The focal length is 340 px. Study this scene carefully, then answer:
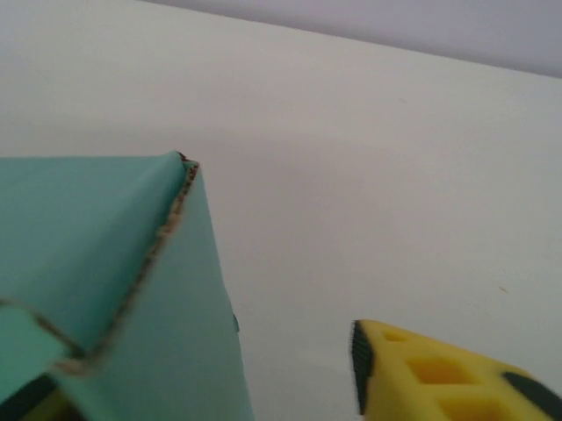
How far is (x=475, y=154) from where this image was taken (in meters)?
0.280

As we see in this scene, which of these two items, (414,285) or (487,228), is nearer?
(414,285)

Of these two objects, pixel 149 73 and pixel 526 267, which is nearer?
pixel 526 267

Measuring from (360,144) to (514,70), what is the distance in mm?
197

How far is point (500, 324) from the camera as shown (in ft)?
0.698

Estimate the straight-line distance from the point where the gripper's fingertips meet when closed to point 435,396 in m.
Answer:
0.043

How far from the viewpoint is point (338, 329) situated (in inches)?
8.09

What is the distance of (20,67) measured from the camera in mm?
298

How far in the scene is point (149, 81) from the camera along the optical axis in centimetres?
29.9

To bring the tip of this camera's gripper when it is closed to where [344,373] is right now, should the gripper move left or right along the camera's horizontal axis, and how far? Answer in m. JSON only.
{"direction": "right", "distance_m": 0.034}

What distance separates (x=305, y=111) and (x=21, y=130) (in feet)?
0.740

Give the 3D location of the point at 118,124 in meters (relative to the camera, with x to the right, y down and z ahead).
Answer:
(-0.132, -0.069, 0.273)

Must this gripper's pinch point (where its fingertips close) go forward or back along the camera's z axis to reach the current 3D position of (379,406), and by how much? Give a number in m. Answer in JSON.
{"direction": "back", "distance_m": 0.028}

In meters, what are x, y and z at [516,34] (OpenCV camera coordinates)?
(0.220, -0.165, 0.320)

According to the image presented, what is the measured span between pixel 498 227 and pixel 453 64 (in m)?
0.179

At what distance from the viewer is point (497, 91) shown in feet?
1.048

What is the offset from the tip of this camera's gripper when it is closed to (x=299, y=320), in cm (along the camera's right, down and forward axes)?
(0.9, 3.1, 11.3)

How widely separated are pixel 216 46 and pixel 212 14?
0.053m

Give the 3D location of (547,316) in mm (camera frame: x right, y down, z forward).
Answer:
(169, 68, 217)

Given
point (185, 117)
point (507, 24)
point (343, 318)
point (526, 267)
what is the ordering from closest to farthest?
point (343, 318), point (526, 267), point (185, 117), point (507, 24)

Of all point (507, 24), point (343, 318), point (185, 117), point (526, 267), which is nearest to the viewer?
point (343, 318)

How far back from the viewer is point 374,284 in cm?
22.1

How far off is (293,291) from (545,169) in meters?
0.233

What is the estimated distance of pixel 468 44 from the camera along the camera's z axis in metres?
0.337

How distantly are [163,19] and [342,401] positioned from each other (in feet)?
1.209

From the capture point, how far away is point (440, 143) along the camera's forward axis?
284mm

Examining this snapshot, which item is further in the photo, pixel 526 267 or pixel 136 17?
pixel 136 17
